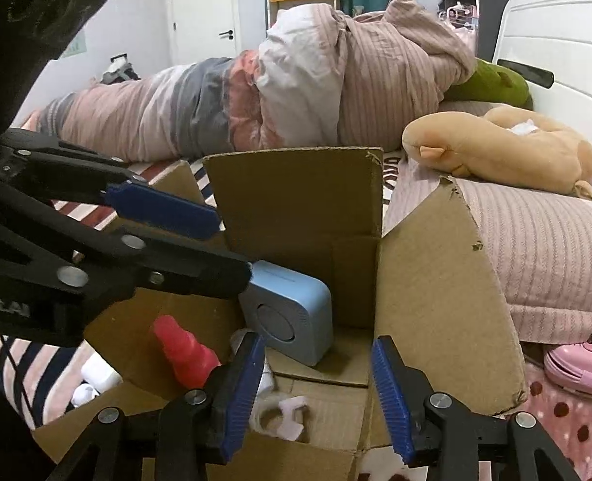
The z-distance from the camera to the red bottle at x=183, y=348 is 0.156 m.
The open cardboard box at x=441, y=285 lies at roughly 0.122 m from the camera.
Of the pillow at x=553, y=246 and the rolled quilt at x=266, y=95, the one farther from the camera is the rolled quilt.
